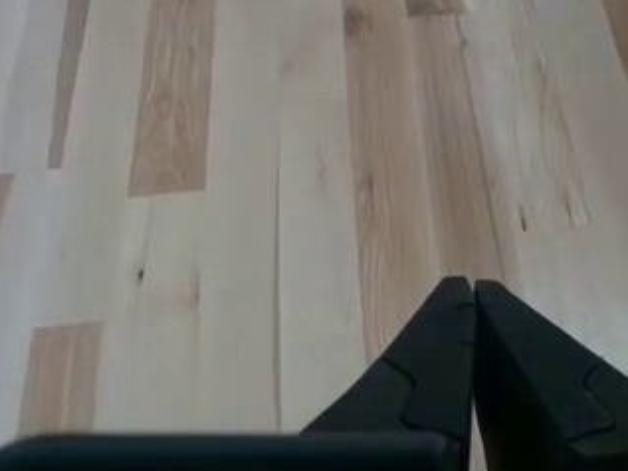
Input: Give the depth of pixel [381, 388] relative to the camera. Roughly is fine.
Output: Approximately 0.07 m
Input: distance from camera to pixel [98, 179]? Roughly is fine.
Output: Approximately 0.41 m
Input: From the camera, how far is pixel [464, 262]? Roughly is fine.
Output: Approximately 0.35 m
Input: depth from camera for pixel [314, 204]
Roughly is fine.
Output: Approximately 0.38 m
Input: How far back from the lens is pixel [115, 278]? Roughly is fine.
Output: Approximately 0.38 m
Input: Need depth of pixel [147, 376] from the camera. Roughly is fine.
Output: Approximately 0.35 m
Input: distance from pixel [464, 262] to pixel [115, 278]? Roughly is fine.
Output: Approximately 0.19 m
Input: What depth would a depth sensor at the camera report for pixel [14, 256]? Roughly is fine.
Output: Approximately 0.40 m
